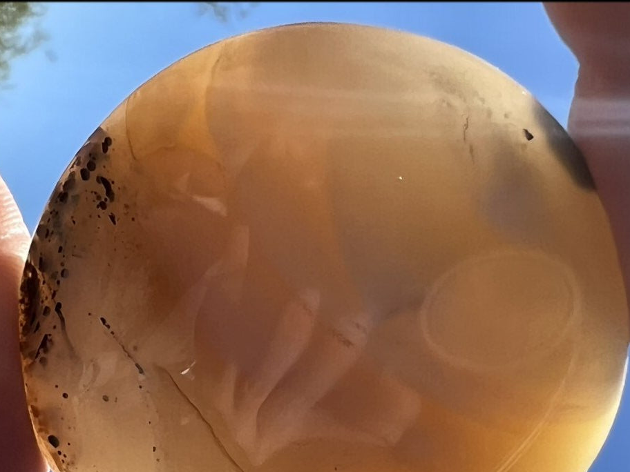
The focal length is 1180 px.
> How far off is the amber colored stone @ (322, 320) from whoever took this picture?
About 2.9 in
